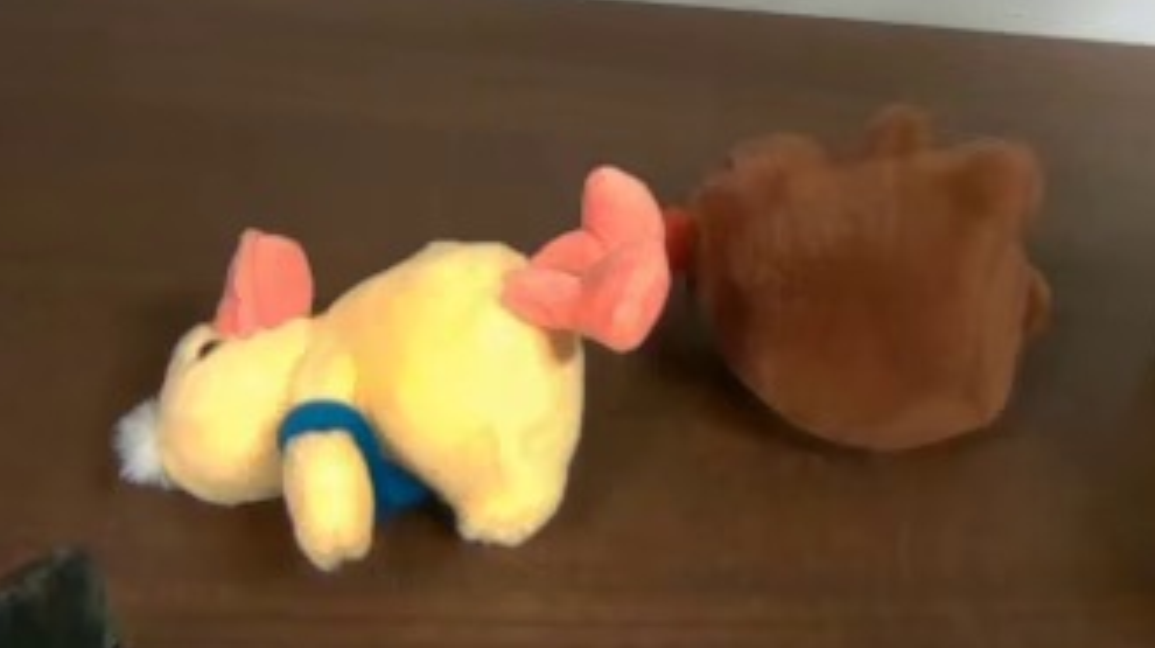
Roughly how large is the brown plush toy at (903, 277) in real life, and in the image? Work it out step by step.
Real size ≈ 9.4 cm
Edges: (713, 322), (1023, 249)
Apparent size = √((1023 - 713)² + (322 - 249)²) = 318 px
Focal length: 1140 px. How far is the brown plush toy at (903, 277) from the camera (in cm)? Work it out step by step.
Depth = focal length · real size / apparent size = 1140 · 9.4 / 318 = 33.7 cm
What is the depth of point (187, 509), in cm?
30.9
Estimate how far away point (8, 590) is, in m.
0.083
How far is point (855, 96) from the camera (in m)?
0.562
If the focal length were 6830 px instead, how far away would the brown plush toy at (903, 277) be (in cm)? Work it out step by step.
Depth = focal length · real size / apparent size = 6830 · 9.4 / 318 = 201.9 cm
